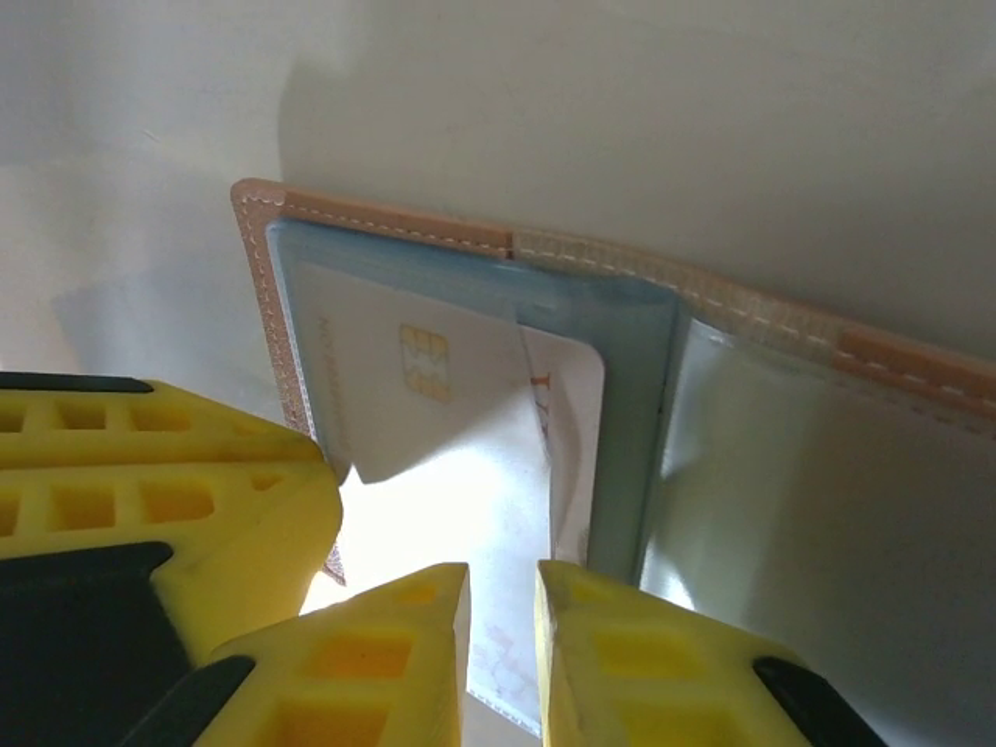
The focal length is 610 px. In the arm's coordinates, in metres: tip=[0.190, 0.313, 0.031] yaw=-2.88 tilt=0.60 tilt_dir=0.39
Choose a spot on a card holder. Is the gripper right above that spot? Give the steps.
Card holder: at (389, 221)
Where the gripper would land: (523, 568)
Error right in the picture ≈ -0.032 m
Error up in the picture ≈ 0.048 m
Picture right, in the arm's axes = (cos(yaw), sin(yaw)) = (cos(-2.88), sin(-2.88)) = (-0.966, -0.259)
Picture up, in the arm's axes = (-sin(yaw), cos(yaw)) = (0.259, -0.966)
Move = error right × picture right + error up × picture up = -0.032 × (-0.966, -0.259) + 0.048 × (0.259, -0.966) = (0.043, -0.038) m
New position = tip + move = (0.190, 0.313) + (0.043, -0.038) = (0.233, 0.275) m
Length of the move = √(0.043² + (-0.038)²) = 0.057 m
Lined up (within 0.02 m)? 0.057 ≥ 0.02, so no
